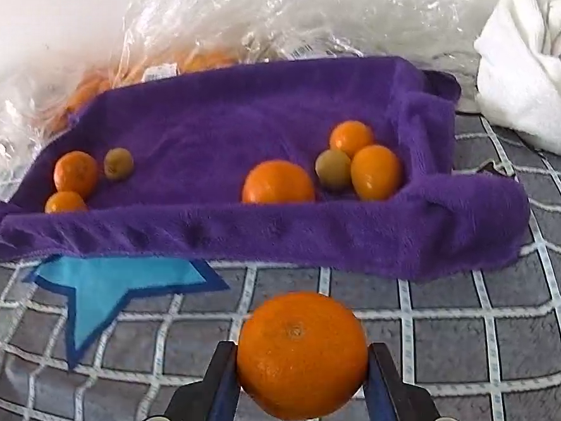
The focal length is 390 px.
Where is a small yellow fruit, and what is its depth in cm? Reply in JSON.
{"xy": [331, 164], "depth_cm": 24.3}
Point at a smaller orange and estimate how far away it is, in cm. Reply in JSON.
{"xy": [376, 170], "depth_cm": 22.6}
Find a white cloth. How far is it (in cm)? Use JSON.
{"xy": [541, 87], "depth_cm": 22.3}
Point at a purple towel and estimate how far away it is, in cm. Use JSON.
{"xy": [193, 133], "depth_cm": 33.0}
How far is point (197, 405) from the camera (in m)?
0.085
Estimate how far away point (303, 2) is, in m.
0.369
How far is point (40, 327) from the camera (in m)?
0.218
